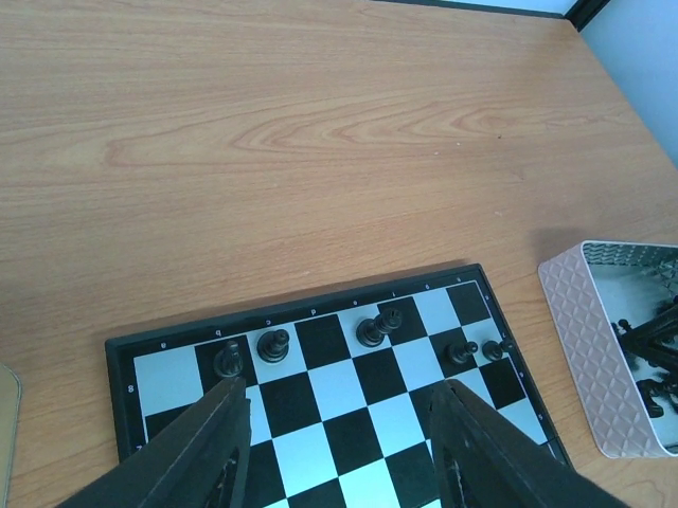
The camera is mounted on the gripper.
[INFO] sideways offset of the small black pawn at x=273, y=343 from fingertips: Left: 40 millimeters.
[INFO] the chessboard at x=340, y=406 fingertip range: 173 millimeters.
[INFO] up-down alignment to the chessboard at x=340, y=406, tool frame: Down: 122 millimeters.
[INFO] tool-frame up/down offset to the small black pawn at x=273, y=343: Down: 79 millimeters.
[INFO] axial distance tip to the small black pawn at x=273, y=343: 130 millimeters.
